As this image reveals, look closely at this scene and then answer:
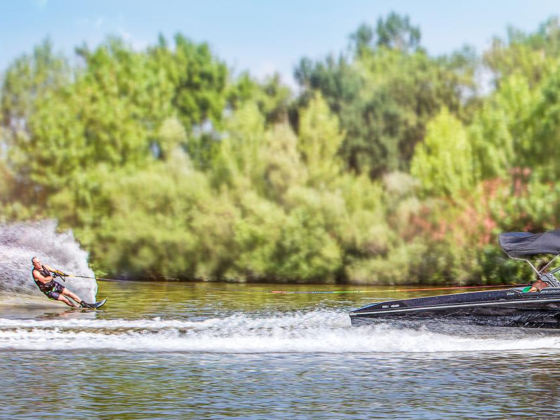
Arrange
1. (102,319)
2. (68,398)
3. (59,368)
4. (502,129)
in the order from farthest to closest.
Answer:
(502,129)
(102,319)
(59,368)
(68,398)

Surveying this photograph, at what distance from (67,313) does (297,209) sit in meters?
22.4

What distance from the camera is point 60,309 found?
35882mm

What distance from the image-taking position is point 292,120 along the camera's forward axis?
257 ft

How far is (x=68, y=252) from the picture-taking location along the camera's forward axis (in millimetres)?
40037

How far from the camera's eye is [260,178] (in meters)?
58.8

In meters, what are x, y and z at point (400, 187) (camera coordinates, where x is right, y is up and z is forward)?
(6.43, 1.19, 58.24)

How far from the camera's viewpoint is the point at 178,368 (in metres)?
23.0

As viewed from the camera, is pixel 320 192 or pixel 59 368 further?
pixel 320 192

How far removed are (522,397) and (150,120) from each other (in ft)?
195

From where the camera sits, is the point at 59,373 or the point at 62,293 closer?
the point at 59,373

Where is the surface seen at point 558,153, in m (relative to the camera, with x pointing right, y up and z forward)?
(13.11, 2.65, 51.18)

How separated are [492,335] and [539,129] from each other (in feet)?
93.0

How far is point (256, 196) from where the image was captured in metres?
57.1

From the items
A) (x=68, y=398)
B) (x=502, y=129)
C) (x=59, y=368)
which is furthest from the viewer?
(x=502, y=129)

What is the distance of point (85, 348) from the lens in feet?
86.3

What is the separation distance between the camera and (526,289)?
24716 mm

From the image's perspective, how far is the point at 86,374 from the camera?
22.2 m

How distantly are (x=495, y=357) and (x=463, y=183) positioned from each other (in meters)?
30.5

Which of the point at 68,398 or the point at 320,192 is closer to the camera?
the point at 68,398

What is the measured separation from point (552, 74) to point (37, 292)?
26272 millimetres

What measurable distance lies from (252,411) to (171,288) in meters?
31.0

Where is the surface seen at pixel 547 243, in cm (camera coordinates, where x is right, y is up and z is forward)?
(617, -78, 2513)
